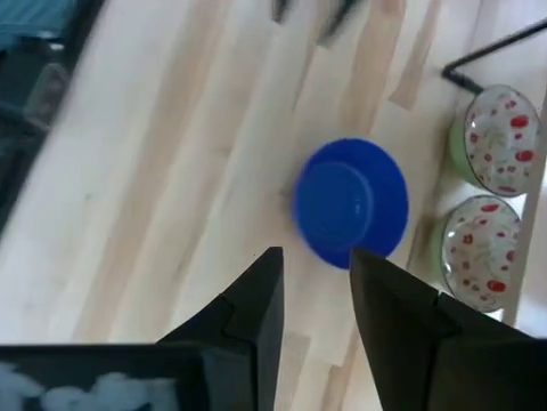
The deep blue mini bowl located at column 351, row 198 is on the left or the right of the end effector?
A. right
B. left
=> A.
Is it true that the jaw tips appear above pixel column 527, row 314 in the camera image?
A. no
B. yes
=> B.
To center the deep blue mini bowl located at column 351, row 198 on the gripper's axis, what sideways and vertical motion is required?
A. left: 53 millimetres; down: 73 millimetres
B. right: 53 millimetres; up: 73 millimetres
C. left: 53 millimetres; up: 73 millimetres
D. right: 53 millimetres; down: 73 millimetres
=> D.
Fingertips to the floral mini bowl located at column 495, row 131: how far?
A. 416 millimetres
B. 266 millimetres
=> A.
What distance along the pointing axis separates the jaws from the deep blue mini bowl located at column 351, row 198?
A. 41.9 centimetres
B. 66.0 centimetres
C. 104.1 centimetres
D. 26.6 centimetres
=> D.
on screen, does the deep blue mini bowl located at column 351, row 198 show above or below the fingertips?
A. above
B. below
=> A.
